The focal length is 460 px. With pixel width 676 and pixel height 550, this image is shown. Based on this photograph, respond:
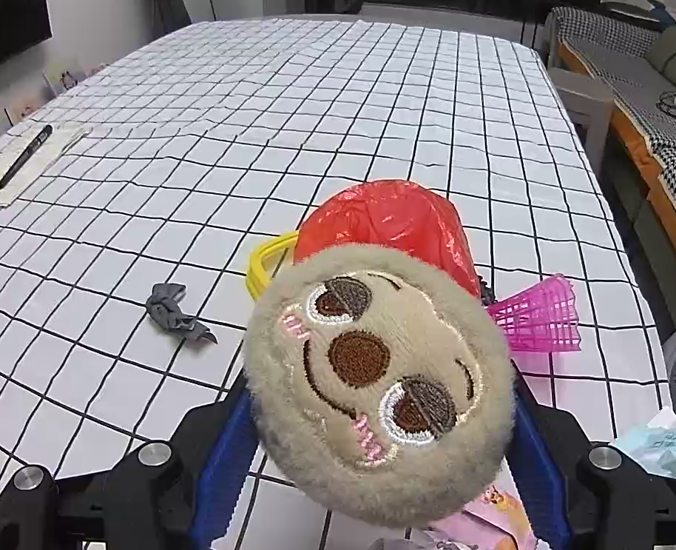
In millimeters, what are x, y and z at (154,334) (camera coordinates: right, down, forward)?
(-123, 40, 287)

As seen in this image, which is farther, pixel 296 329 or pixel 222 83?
pixel 222 83

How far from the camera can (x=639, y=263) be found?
1.346m

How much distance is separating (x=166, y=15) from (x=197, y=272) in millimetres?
2188

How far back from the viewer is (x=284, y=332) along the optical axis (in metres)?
0.104

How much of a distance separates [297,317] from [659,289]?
4.981ft

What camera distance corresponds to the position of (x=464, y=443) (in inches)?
3.49

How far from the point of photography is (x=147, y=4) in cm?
184.6

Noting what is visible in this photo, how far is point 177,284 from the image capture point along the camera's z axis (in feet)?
1.013

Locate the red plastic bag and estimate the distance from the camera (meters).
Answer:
(381, 218), 0.202 meters

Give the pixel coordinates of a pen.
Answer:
(26, 156)

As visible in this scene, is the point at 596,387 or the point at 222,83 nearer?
the point at 596,387

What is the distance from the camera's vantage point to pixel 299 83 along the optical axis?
0.613m

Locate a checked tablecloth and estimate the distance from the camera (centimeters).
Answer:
(305,111), 53.9 centimeters

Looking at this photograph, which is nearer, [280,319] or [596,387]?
[280,319]

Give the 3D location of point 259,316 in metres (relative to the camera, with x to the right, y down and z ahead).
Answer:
(-0.019, 0.010, 0.110)

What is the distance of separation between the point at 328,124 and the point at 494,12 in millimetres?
3459

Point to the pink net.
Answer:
[536,317]

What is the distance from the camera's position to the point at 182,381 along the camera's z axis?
26.0 centimetres

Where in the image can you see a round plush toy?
(376, 387)

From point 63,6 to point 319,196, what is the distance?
1.715 m

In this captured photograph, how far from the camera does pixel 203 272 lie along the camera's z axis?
1.082ft
